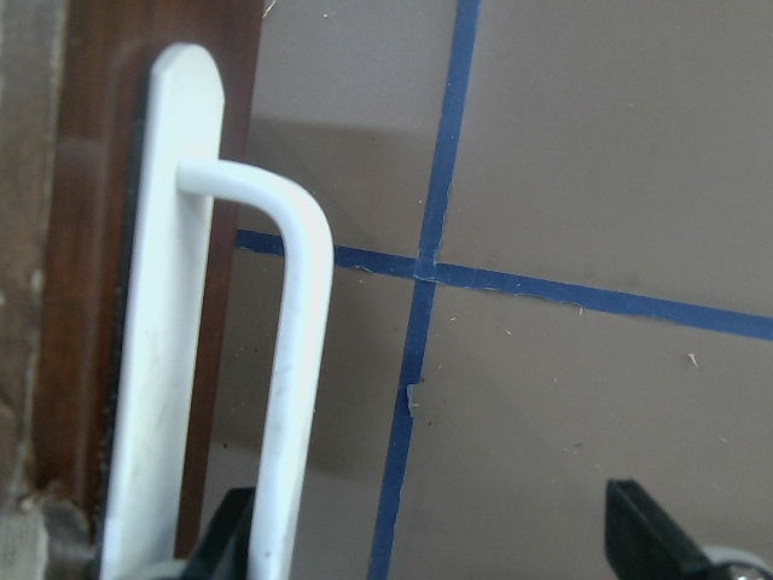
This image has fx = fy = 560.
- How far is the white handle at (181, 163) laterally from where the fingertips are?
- Left 54 mm
